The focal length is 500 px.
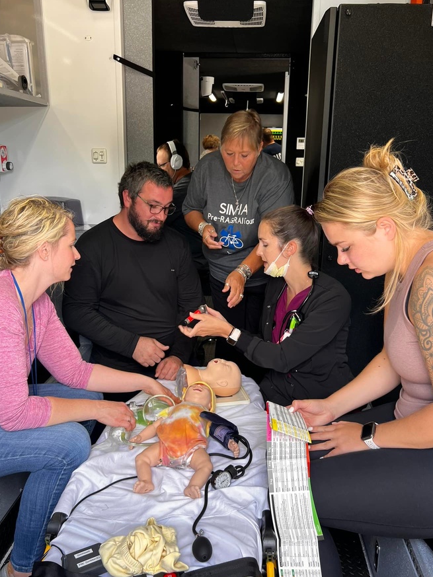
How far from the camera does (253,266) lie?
2544mm

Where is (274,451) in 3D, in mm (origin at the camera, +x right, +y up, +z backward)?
(149, -423, -1295)

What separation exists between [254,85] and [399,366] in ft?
22.0

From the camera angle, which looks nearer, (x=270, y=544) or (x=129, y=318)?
(x=270, y=544)

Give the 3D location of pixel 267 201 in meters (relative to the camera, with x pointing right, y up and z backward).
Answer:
(0.27, 0.46, -2.69)

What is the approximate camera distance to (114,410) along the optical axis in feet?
5.28

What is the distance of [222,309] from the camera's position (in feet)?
9.23

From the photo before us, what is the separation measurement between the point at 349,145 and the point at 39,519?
203 cm

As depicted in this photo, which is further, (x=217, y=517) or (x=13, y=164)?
(x=13, y=164)

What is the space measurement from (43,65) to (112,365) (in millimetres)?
2299

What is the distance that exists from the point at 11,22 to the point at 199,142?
3.76m

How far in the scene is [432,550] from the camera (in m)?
1.25

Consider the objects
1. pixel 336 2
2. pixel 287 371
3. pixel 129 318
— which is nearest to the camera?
pixel 287 371

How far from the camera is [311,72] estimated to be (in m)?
2.95

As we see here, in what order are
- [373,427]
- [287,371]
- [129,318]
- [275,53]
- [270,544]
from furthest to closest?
[275,53] → [129,318] → [287,371] → [373,427] → [270,544]

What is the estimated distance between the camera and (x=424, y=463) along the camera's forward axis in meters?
1.29

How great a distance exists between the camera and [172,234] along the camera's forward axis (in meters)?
2.53

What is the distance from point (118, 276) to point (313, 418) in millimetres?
1160

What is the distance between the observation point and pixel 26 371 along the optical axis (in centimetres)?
147

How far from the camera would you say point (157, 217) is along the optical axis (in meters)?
2.33

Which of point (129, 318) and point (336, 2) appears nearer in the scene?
point (129, 318)

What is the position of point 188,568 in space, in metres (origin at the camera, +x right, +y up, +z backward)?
(-0.06, -0.60, -1.07)

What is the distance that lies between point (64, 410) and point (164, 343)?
37.0 inches
